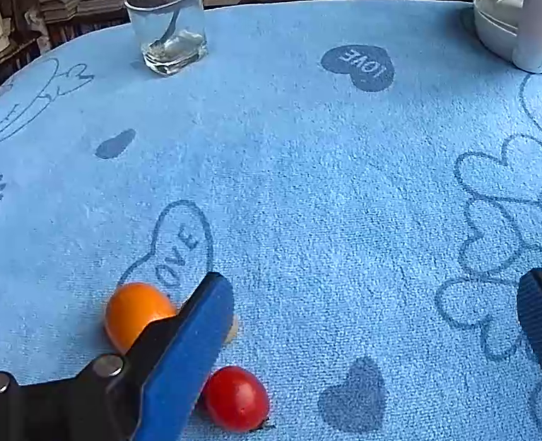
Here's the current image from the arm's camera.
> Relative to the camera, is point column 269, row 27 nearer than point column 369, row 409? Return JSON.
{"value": false}
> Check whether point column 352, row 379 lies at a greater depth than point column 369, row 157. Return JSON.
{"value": false}
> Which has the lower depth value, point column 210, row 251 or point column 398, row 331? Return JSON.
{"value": "point column 398, row 331"}
